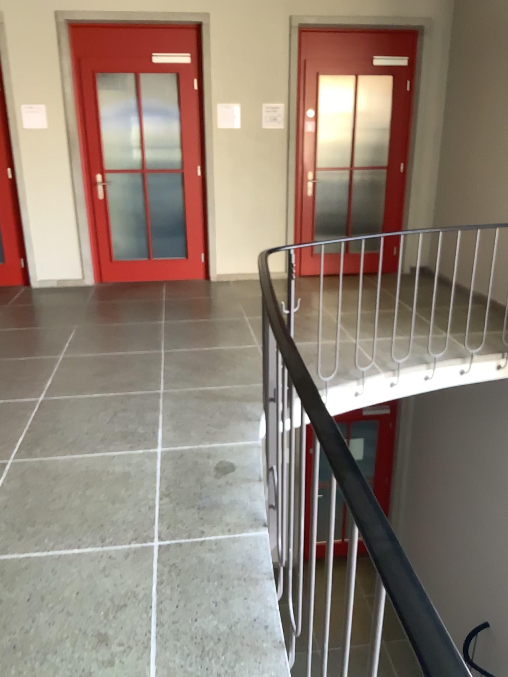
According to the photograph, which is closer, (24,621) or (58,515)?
(24,621)

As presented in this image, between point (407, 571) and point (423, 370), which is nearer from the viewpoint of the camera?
point (407, 571)

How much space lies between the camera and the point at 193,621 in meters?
1.80

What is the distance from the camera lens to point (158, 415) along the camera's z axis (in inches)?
122

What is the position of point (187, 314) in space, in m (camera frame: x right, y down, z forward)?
(-0.57, -0.18, 4.83)

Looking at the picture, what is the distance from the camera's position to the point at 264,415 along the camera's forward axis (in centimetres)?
182

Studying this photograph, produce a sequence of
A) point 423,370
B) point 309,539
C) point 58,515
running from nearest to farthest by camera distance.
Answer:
point 309,539
point 58,515
point 423,370

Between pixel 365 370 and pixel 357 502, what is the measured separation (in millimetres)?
2933

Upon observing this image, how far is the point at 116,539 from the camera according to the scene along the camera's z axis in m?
2.17

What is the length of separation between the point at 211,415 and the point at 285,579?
4.91 ft

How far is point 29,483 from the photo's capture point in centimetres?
251

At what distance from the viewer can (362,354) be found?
3975 millimetres

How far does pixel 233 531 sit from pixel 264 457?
59 centimetres

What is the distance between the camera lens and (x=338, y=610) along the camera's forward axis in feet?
3.47

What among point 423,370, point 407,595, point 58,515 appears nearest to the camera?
point 407,595

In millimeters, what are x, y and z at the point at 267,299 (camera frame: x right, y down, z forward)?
(51, -157, 2379)

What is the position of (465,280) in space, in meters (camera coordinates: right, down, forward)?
(1.36, -0.36, 3.67)

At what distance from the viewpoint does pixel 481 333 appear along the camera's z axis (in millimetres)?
3727

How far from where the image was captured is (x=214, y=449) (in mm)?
2768

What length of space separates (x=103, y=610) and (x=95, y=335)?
271 cm

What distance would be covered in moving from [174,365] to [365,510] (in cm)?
297

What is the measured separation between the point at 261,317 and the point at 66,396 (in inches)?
61.9
